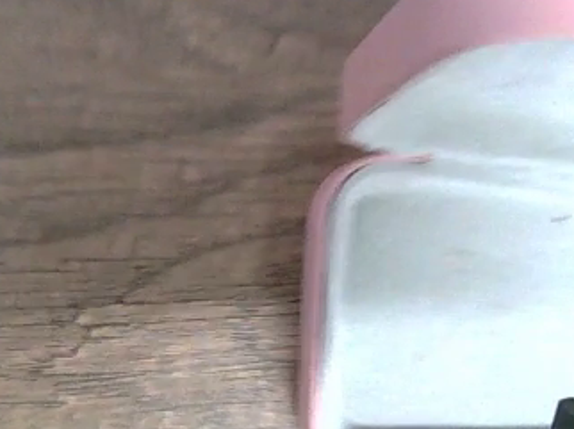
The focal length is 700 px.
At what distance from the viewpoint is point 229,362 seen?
0.493ft

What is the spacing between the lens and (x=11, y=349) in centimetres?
14.2

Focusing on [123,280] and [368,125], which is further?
[123,280]

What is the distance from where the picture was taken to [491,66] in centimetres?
8.9

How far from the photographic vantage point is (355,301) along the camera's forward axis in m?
0.155

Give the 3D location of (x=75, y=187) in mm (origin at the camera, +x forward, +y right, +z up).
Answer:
(144, -44, 6)

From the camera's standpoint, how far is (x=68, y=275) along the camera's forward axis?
14.4 centimetres

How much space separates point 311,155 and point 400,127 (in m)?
0.032

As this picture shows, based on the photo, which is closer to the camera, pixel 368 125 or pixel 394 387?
pixel 368 125

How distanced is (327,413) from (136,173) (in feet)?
0.218

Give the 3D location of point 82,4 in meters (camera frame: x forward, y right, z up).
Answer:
(0.143, -0.043, 0.044)

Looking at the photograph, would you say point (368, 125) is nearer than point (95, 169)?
Yes

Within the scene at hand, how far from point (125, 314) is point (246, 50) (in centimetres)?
6.2

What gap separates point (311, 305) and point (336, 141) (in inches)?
1.43

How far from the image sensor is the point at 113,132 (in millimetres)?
145

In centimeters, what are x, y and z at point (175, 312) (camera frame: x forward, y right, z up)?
(14.8, -2.4, -2.1)

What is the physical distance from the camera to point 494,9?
0.264 ft

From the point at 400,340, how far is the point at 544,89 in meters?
0.075

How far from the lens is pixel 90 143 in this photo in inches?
5.67

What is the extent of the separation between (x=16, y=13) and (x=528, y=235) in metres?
0.123

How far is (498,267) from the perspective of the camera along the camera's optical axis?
0.529 ft
